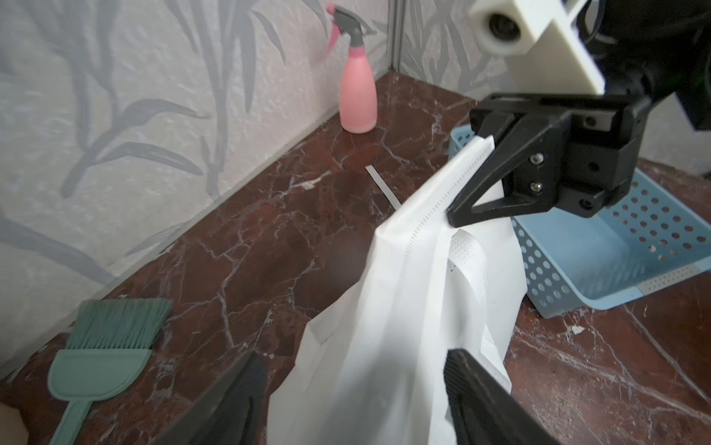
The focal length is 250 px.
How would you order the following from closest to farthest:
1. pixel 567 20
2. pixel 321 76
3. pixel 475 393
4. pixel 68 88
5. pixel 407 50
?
pixel 475 393 → pixel 567 20 → pixel 68 88 → pixel 321 76 → pixel 407 50

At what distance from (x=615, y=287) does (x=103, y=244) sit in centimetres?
74.8

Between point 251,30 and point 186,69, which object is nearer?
point 186,69

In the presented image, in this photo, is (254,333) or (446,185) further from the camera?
(254,333)

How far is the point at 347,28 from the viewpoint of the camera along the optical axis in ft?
1.43

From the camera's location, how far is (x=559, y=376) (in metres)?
0.30

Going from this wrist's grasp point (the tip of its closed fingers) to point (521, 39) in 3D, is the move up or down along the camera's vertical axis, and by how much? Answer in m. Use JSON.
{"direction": "up", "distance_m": 0.141}

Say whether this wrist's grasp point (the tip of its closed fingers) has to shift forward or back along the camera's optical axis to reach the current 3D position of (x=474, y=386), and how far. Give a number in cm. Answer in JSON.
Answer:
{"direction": "back", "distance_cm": 2.0}

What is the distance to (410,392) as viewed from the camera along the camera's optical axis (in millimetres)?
113

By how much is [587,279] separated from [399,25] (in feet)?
2.27

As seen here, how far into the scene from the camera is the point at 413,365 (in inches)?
4.68

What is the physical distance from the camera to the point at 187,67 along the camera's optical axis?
1.203 feet

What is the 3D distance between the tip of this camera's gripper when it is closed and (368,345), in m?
0.03

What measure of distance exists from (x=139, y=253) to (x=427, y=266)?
496 mm

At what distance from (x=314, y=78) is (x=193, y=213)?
37.1 cm

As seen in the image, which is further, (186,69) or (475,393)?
(186,69)

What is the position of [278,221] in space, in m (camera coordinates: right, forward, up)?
(-0.133, 0.437, -0.002)

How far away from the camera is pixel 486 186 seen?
16.4 cm

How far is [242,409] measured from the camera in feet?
0.27

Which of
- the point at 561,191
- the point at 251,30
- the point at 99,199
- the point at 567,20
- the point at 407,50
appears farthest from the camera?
the point at 407,50

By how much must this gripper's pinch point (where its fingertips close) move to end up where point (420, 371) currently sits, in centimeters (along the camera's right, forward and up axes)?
(3.1, 2.1, -1.5)

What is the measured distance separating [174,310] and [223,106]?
31.8 cm

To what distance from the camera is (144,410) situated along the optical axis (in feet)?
0.97

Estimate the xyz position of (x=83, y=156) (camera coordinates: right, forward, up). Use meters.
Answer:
(-0.349, 0.320, 0.078)

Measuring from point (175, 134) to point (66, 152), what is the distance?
12.3 centimetres

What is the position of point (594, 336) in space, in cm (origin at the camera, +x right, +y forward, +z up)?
(30.7, 31.7, -13.8)

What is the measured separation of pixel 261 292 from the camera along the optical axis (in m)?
0.37
